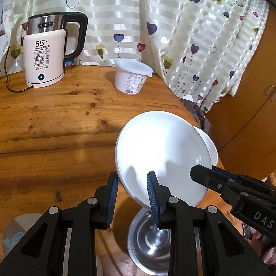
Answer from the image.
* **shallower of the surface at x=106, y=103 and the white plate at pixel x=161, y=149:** the white plate at pixel x=161, y=149
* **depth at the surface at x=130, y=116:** 33.2 centimetres
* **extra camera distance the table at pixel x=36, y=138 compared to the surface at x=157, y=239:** 3.9 centimetres
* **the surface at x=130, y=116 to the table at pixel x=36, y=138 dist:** 23.0 centimetres
